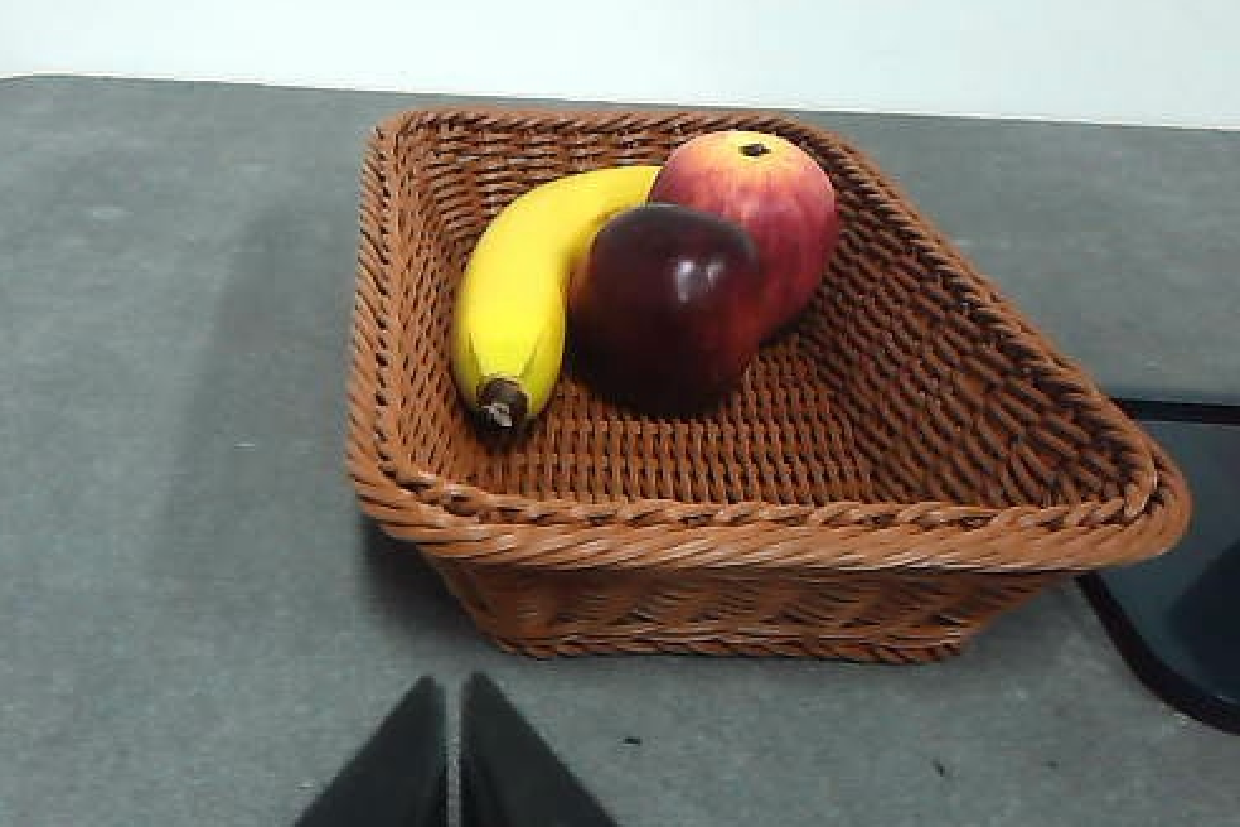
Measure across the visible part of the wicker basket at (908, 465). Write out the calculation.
True span ≈ 19.4 cm
Opposite edges: (349, 378), (1097, 390)
Apparent span = √((1097 − 349)² + (390 − 378)²) = 748 px
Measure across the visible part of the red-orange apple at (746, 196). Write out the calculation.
True span ≈ 6.9 cm
Opposite edges: (695, 136), (817, 280)
Apparent span = √((817 − 695)² + (280 − 136)²) = 189 px
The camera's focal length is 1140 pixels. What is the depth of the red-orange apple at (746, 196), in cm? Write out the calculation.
Depth = focal length × true span ÷ apparent span = 1140 × 6.9 ÷ 189 = 41.6 cm
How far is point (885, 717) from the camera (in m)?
0.289
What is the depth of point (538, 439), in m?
0.373
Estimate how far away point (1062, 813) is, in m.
0.266
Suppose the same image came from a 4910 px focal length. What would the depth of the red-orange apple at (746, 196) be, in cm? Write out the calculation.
Depth = focal length × true span ÷ apparent span = 4910 × 6.9 ÷ 189 = 179.3 cm
